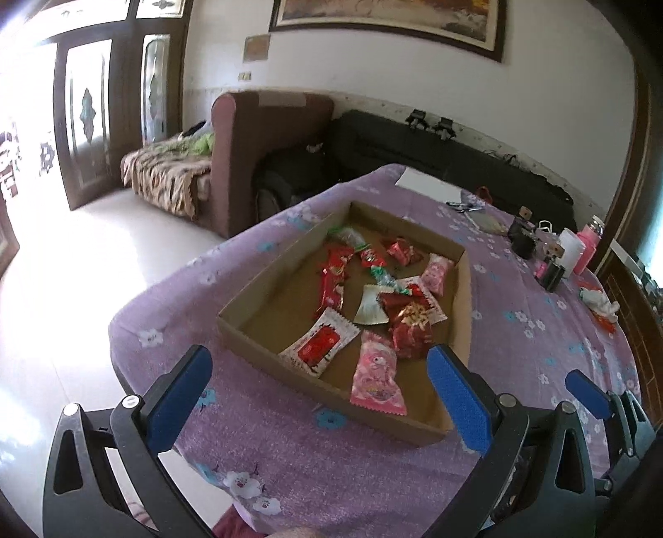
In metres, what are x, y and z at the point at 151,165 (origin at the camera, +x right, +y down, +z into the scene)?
(-1.345, -0.849, 1.591)

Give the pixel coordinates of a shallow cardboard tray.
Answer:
(236, 327)

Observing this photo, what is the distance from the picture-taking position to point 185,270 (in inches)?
10.43

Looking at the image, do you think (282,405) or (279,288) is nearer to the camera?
(282,405)

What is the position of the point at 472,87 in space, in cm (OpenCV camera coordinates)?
(103.3, -124.5, 115.5)

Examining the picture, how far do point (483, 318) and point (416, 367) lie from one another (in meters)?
0.15

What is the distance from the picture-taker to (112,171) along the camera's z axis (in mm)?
1953

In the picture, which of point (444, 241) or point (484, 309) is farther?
point (444, 241)

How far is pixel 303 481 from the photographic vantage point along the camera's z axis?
13.0cm

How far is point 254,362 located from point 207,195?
4.867 feet

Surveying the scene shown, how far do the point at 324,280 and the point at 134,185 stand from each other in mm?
2407

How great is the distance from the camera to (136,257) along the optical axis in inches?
52.05

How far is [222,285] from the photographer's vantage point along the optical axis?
0.26 m

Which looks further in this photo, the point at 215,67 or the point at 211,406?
the point at 215,67

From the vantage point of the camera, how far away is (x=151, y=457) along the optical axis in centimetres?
4.0

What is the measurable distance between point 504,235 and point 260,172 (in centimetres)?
126.5

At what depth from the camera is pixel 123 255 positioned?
4.313ft

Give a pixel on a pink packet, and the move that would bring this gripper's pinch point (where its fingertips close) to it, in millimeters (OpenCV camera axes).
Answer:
[377,379], offset (44, 46, 46)

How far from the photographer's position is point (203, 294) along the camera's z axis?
24.2 cm

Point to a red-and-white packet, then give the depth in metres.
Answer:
[321, 344], 0.213 metres
